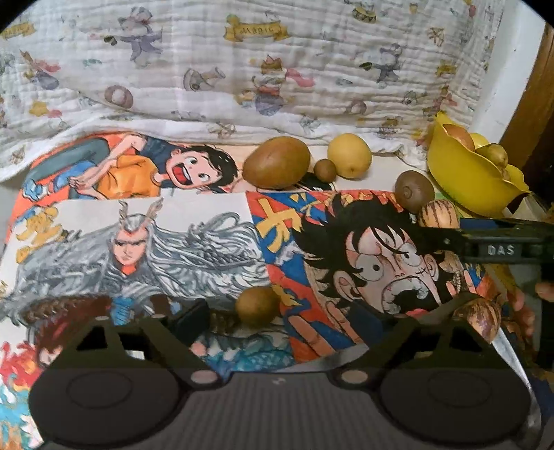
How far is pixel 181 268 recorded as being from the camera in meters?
0.184

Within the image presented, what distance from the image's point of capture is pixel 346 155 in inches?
11.39

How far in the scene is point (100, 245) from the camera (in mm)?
176

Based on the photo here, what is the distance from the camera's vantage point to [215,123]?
0.275 m

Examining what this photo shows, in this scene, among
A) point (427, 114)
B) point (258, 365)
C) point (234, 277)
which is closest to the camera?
point (258, 365)

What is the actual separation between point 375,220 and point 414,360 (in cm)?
22.2

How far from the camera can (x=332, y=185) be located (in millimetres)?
298

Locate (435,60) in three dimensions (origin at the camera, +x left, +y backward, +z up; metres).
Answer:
(-0.238, -0.263, 0.275)

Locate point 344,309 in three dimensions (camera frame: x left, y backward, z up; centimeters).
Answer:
(-5.1, -19.2, -5.5)

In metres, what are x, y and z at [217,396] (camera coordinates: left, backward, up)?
(0.014, -0.050, -0.036)

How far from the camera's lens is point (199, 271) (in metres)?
0.187

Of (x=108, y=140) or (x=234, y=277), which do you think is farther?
(x=108, y=140)

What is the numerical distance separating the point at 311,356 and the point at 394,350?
102 millimetres

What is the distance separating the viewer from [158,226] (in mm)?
205

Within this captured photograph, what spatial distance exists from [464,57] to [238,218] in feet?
1.516

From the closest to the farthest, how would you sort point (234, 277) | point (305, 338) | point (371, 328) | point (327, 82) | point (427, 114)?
1. point (371, 328)
2. point (305, 338)
3. point (234, 277)
4. point (327, 82)
5. point (427, 114)

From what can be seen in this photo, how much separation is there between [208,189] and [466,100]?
0.491m

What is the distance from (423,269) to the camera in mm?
236

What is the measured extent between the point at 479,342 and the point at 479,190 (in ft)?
1.111

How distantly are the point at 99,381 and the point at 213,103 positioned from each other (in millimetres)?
292

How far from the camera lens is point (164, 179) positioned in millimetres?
243

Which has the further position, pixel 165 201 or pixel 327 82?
pixel 327 82

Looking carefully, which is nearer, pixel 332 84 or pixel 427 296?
pixel 427 296
